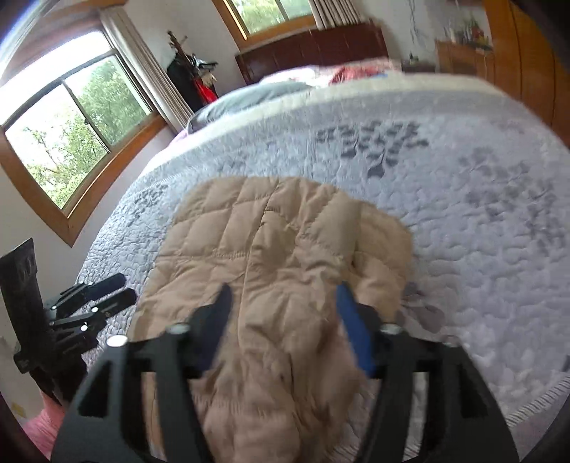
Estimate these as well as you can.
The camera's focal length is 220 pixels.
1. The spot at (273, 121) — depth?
Approximately 509 mm.
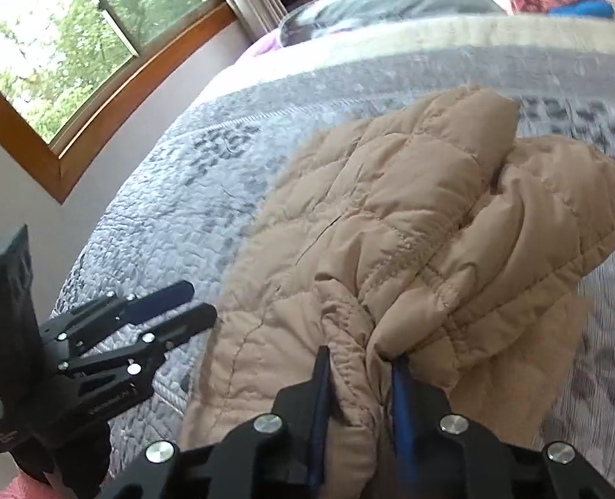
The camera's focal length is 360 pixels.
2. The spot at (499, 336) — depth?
Approximately 120 mm.
